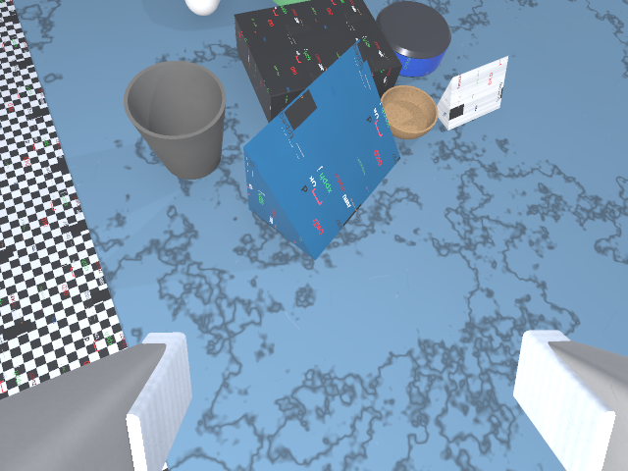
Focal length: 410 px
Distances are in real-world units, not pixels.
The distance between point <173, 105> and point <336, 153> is 0.152 metres.
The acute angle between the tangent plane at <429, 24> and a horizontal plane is 0°.
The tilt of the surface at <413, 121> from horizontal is 0°.
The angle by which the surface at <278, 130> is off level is 52°.
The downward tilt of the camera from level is 66°.
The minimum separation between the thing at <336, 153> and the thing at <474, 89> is 0.068 metres.
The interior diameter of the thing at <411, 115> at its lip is 0.056 metres.
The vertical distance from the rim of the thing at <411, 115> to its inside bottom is 0.016 metres.
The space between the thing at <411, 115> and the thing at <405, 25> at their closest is 0.029 metres.
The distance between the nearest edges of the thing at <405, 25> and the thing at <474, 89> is 0.043 metres.
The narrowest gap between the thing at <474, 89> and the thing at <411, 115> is 0.009 metres.
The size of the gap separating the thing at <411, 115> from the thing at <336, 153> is 0.010 metres.
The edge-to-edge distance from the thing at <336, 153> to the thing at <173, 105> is 0.040 metres.
